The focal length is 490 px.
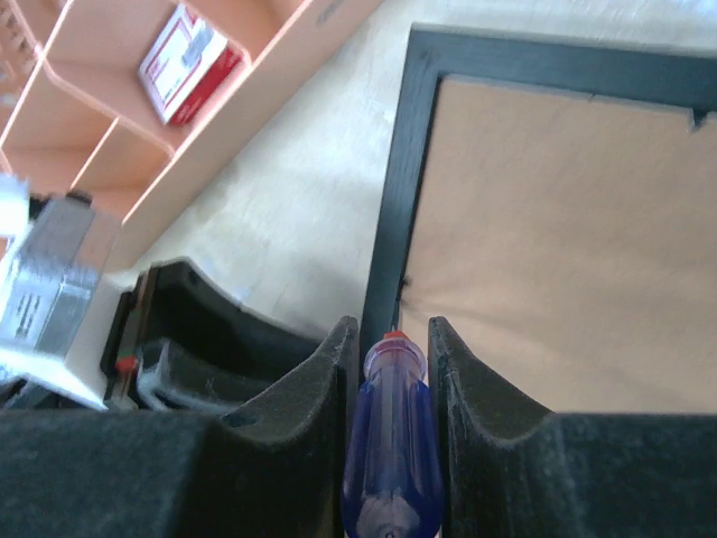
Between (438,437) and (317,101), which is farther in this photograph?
(317,101)

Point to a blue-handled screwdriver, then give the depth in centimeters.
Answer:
(392, 447), 9.8 centimeters

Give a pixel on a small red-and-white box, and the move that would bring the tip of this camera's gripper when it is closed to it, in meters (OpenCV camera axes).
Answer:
(185, 61), offset (-0.104, -0.130, 0.123)

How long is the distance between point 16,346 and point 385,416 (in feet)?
0.42

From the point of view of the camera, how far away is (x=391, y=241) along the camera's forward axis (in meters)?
0.24

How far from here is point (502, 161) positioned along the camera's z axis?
0.683 feet

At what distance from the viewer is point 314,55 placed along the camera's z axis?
0.26m

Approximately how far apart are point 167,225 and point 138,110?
0.346ft

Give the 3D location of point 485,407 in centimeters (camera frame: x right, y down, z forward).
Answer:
(2.1, 2.3, 7.8)

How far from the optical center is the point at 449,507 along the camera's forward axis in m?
0.09

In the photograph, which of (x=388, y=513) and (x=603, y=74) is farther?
(x=603, y=74)

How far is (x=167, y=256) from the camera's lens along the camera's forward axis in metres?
0.38

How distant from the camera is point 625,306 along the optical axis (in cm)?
18.9

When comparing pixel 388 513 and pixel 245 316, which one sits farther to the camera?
pixel 245 316

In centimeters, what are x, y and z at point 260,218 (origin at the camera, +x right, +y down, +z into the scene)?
(-6.2, -3.3, 32.1)

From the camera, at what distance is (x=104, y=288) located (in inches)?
8.48

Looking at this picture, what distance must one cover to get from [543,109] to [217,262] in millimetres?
242

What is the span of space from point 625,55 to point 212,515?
198mm

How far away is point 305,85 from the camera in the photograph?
281 mm
